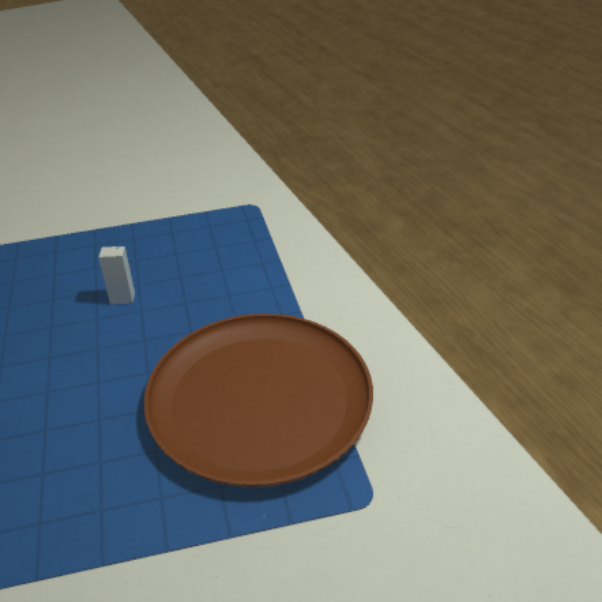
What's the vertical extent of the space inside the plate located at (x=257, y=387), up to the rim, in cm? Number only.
1.1
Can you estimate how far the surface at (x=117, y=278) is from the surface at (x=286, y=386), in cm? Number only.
17.3
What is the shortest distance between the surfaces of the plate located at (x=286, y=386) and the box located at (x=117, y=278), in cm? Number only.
7.9
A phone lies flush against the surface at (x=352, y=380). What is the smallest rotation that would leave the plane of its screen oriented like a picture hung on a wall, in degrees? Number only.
68
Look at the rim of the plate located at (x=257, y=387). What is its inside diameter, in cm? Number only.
15.3
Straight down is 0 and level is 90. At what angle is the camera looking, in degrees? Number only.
50
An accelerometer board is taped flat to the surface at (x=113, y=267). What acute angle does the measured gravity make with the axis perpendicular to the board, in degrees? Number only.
90
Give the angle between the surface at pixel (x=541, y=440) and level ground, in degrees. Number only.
0
